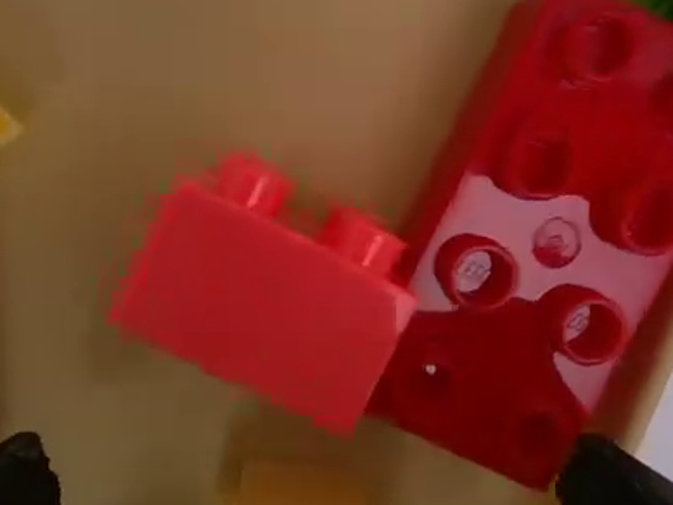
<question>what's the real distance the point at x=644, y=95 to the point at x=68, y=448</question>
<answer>Approx. 102 mm</answer>
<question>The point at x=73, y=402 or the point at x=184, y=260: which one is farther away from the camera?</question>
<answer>The point at x=73, y=402</answer>
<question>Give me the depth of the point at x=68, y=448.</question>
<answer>Approx. 111 mm</answer>
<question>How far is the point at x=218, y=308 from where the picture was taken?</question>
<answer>Approx. 78 mm</answer>
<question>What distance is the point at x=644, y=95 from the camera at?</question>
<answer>Approx. 89 mm</answer>
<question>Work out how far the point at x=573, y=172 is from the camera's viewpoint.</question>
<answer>Approx. 88 mm</answer>
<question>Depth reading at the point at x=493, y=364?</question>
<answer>Approx. 93 mm</answer>
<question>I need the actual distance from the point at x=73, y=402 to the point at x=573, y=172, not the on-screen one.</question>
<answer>Approx. 85 mm</answer>
